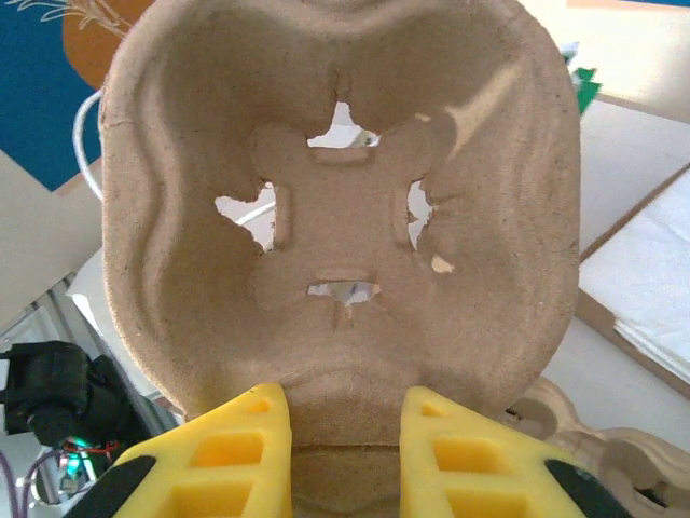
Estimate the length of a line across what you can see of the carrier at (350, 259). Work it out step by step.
Real size ≈ 10.2 cm
Edges: (105, 259), (577, 259)
Apparent size = 577 - 105 = 472 px
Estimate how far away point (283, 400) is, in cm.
8.3
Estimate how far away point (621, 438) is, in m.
0.30
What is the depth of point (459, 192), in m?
0.11
